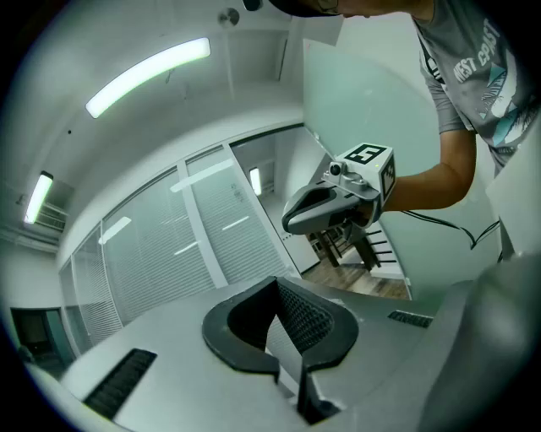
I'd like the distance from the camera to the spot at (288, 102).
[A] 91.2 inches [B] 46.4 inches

B

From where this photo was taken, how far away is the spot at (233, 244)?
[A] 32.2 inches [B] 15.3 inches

A

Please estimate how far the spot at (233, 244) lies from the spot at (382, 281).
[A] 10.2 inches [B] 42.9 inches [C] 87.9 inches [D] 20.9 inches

C

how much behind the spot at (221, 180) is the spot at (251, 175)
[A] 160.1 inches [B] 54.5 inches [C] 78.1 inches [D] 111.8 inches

C

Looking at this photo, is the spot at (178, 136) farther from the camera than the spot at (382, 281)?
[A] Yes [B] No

B

